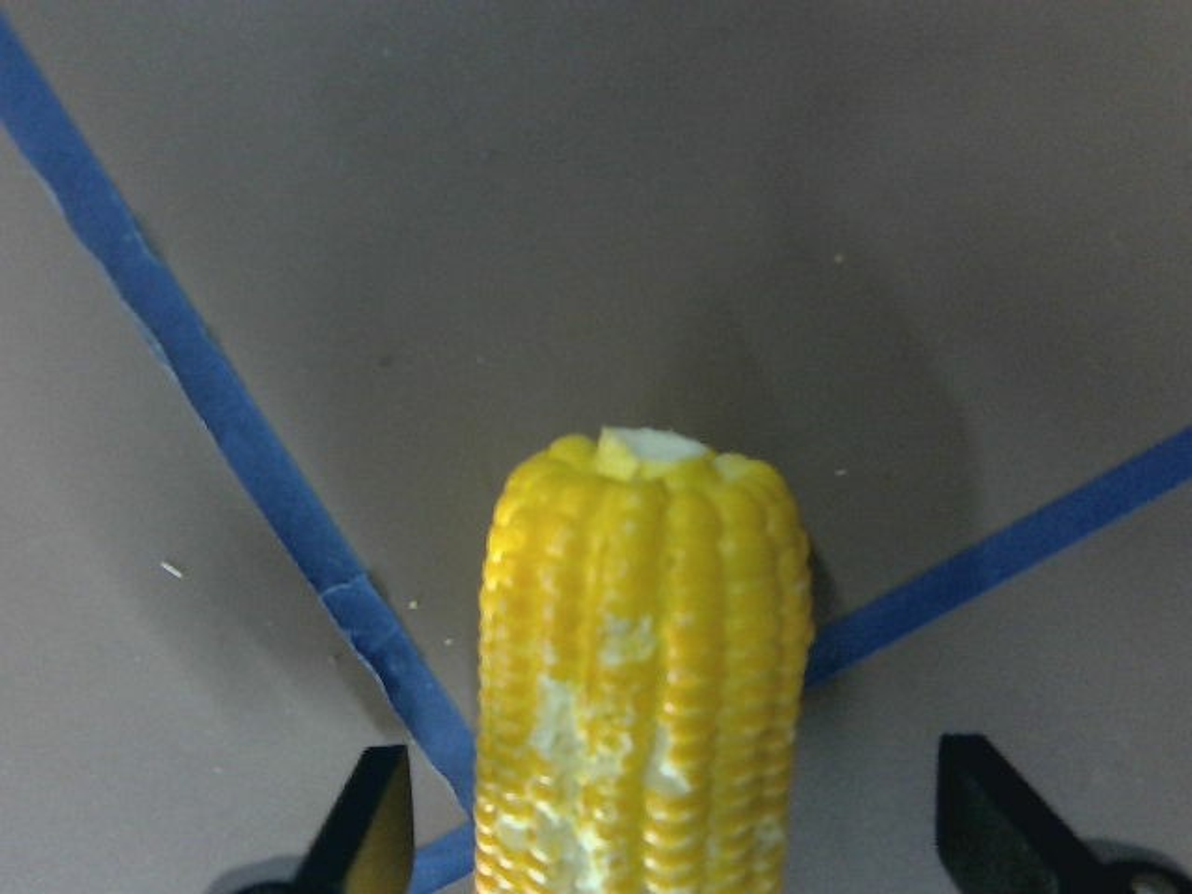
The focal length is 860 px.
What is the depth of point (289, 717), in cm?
16.7
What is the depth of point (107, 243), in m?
0.149
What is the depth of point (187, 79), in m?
0.145
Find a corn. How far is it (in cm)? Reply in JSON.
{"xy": [647, 587], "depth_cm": 11.4}
